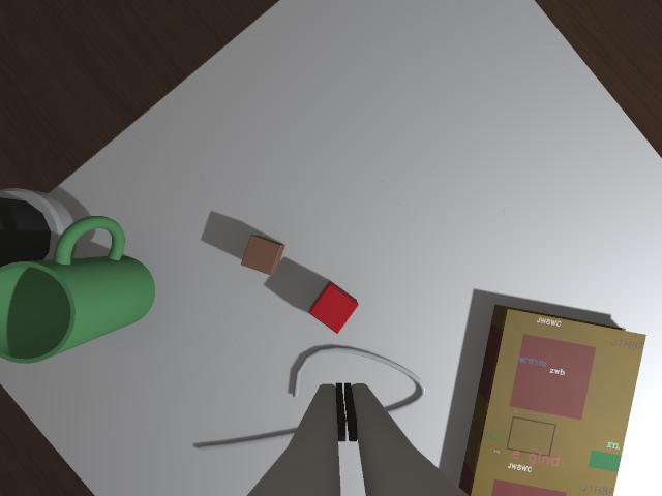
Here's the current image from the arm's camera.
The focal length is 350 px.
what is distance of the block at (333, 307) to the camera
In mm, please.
about 305 mm
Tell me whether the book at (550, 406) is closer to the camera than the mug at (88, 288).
no
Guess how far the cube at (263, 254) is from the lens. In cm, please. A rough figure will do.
about 31 cm
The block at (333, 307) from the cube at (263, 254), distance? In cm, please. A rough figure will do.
about 8 cm
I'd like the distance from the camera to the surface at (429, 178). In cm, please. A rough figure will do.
about 33 cm
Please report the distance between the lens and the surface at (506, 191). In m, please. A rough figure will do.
about 0.33 m
